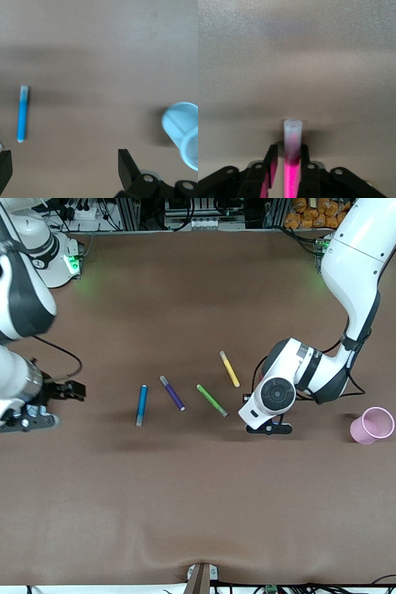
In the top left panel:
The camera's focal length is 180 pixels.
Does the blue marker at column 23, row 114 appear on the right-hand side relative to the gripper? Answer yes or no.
No.
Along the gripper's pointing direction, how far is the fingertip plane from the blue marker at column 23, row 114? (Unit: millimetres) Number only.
231
